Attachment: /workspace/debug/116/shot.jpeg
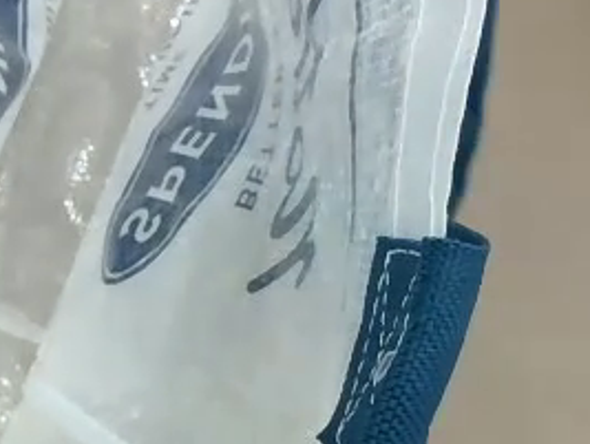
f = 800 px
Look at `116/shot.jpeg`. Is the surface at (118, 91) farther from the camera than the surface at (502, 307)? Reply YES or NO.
NO
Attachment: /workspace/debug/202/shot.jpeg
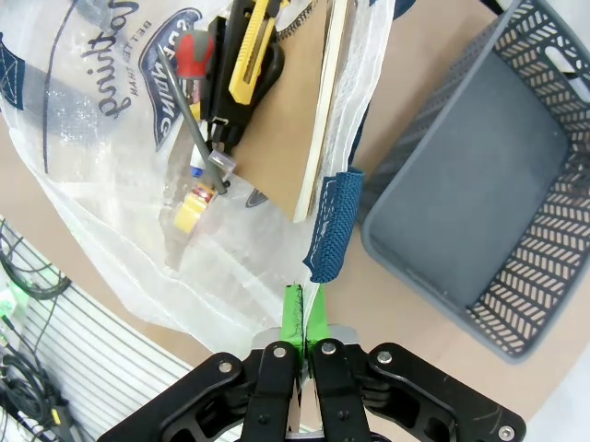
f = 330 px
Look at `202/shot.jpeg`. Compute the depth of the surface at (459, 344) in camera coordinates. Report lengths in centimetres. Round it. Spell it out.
Thirty-nine centimetres
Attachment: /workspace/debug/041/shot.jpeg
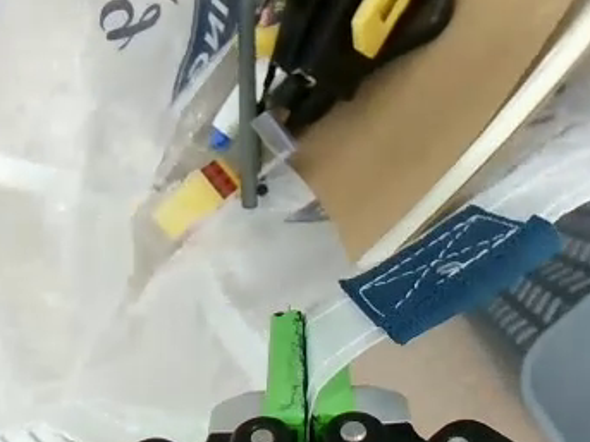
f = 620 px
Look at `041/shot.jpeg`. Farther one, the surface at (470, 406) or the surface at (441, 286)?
The surface at (470, 406)
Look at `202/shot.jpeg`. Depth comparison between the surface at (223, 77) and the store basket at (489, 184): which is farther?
The store basket at (489, 184)
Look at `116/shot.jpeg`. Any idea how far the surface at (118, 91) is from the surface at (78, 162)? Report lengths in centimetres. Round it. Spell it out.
Three centimetres
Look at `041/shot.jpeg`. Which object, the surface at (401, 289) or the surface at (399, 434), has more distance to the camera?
The surface at (401, 289)
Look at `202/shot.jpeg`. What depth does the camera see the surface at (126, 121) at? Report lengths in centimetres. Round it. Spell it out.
Thirty-four centimetres
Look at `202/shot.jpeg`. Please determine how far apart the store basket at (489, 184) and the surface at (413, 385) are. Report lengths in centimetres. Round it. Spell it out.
Thirty-five centimetres
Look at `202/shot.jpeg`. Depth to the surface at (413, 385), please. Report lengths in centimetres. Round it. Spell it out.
Eight centimetres
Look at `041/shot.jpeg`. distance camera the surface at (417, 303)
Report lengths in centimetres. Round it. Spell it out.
Thirteen centimetres
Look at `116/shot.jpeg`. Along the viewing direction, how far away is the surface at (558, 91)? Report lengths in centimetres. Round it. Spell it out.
Thirty-six centimetres
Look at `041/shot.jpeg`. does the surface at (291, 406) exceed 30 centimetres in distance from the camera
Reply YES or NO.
NO
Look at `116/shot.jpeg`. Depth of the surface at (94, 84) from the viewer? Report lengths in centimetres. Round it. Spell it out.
Thirty centimetres
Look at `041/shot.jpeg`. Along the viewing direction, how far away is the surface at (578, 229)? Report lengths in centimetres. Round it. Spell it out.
Thirty-three centimetres
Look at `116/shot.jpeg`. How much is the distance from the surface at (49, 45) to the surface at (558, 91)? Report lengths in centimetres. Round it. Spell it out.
Twenty-two centimetres
